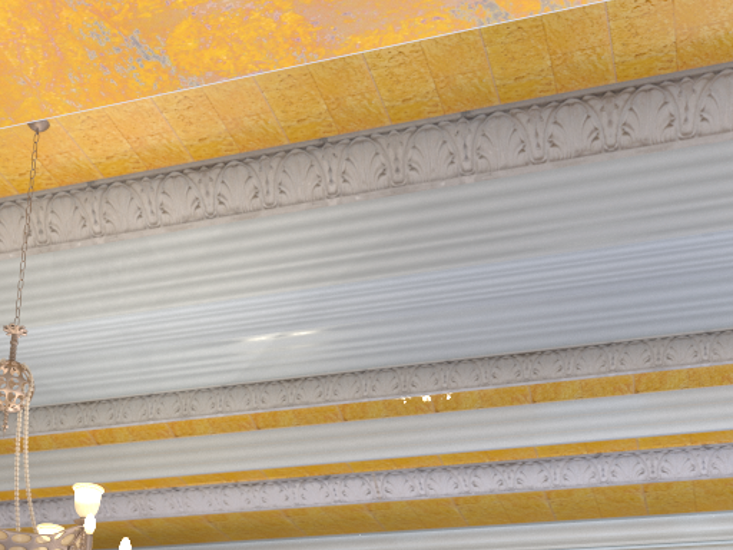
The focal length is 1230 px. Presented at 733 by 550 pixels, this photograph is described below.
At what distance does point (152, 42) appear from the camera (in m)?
2.37

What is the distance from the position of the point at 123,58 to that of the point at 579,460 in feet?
12.3

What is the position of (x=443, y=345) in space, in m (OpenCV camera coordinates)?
(0.34, 0.31, 5.72)

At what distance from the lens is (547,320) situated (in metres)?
5.58

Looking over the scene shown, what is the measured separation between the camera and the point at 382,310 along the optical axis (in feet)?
18.7

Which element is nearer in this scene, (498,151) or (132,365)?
(498,151)

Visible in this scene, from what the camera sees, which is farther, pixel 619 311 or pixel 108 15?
pixel 619 311

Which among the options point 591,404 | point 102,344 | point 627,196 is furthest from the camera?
point 102,344

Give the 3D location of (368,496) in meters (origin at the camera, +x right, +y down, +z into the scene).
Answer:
(0.02, 1.03, 5.99)

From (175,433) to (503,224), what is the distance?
6.21 ft

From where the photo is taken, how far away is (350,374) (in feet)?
19.1

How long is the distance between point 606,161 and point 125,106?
6.31ft

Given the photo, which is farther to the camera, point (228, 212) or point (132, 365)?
point (132, 365)

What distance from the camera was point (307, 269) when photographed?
5576 millimetres

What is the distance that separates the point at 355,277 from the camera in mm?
5527

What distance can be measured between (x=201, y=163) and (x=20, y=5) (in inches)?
133

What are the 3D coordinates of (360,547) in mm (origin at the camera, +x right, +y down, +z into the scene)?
(-17, 1388, 6446)

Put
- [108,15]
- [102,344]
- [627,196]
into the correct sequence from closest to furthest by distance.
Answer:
[108,15] < [627,196] < [102,344]

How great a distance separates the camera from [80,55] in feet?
7.86

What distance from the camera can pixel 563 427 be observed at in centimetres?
557

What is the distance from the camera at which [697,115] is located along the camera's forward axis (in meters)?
5.13

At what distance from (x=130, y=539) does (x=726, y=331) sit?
3260 mm

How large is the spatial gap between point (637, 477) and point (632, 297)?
816mm
